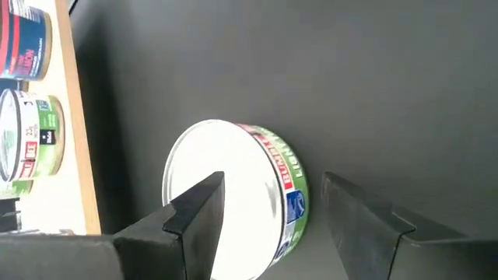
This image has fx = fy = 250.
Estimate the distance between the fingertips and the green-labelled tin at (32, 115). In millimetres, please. 231 mm from the fingertips.
